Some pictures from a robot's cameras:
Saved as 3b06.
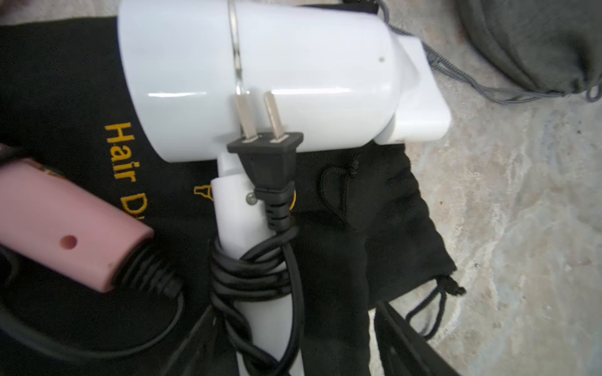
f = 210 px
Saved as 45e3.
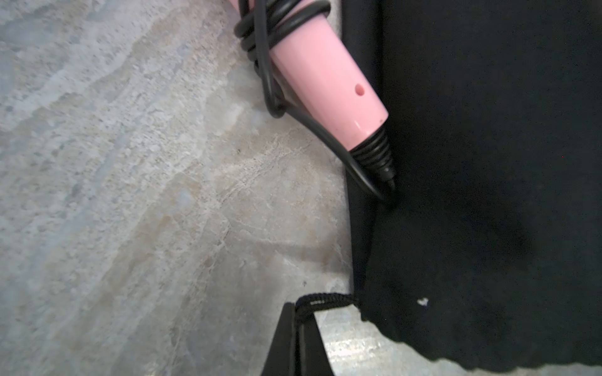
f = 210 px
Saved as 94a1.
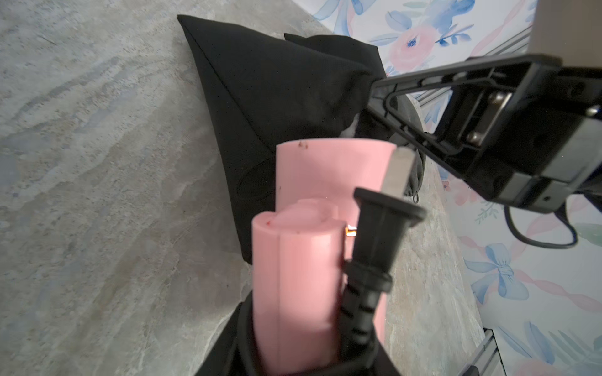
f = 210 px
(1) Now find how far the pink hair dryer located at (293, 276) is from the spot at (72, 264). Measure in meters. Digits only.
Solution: 0.180
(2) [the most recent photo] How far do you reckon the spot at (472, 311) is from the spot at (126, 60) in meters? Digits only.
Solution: 0.840
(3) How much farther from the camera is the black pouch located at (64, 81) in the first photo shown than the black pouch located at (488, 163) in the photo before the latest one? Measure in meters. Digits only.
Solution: 0.039
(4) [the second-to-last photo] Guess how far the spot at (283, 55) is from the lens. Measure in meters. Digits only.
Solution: 0.105
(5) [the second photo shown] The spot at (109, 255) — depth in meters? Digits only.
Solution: 0.098
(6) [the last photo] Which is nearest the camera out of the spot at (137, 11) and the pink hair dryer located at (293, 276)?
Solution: pink hair dryer located at (293, 276)
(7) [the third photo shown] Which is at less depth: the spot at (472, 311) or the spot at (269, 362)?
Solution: spot at (269, 362)
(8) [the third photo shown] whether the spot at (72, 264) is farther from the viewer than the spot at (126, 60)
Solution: no
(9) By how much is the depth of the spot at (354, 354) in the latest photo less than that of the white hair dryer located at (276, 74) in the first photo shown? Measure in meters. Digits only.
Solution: 0.022
